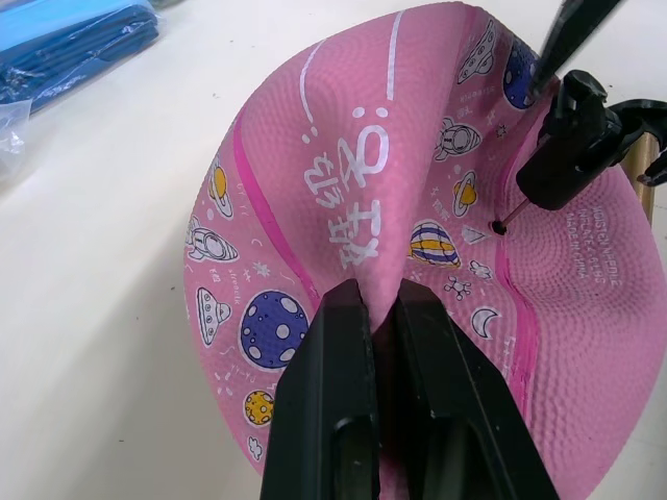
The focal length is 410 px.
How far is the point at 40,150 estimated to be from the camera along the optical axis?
335 millimetres

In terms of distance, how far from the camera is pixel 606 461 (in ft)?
0.32

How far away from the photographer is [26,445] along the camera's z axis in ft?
0.71

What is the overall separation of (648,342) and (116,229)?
0.962 feet

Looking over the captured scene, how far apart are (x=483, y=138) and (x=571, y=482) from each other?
11.7cm

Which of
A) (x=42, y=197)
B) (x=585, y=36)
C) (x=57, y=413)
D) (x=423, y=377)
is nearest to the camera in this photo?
(x=423, y=377)

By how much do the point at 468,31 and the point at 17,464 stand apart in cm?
28.7

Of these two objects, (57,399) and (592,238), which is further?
(57,399)

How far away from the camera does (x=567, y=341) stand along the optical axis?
105mm

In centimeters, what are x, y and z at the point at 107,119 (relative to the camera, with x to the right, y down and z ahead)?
(-18.8, -10.9, 34.2)

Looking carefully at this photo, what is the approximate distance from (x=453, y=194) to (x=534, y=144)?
0.04 metres

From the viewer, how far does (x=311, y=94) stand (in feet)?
0.31

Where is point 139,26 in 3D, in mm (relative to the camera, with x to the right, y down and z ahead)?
(-180, -207, 379)

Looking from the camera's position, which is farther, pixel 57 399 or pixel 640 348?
pixel 57 399

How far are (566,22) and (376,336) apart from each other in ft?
0.33

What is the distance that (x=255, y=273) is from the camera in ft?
0.41

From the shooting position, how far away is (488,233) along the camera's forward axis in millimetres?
159

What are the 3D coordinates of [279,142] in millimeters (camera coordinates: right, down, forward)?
(-13, -27, 105)

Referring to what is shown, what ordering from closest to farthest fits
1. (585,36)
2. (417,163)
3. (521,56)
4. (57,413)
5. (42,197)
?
(417,163) → (585,36) → (521,56) → (57,413) → (42,197)

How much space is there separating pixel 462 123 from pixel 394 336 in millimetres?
106

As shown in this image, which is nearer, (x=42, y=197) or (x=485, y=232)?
(x=485, y=232)

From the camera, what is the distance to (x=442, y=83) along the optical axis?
0.324 ft

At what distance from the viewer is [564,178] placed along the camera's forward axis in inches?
4.65
